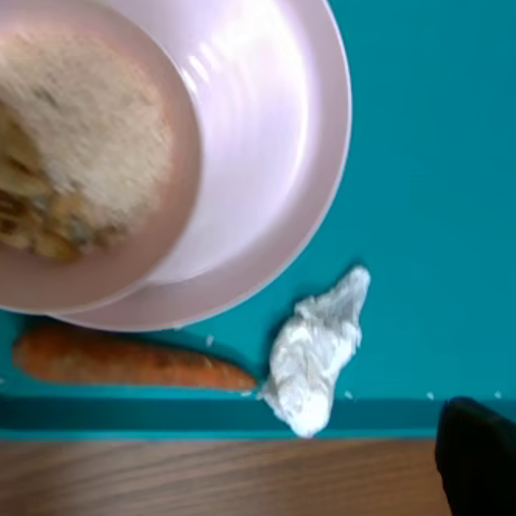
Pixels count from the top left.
Prompt: In the wrist cam, what up/down offset separates the end effector's pointing axis from the pink plate near (233, 13) (mm)?
Response: up: 64

Prompt: How far would the fingers have to move in a straight line to touch the carrot near (67, 355) (mm)?
Response: 152

Prompt: What's the remaining forward stroke to the pink plate near (233, 13) (mm)?
Response: 168

Prompt: How big is the sideways gap from the hand to the pink plate near (233, 13), and which way (mm)?
Response: right: 10

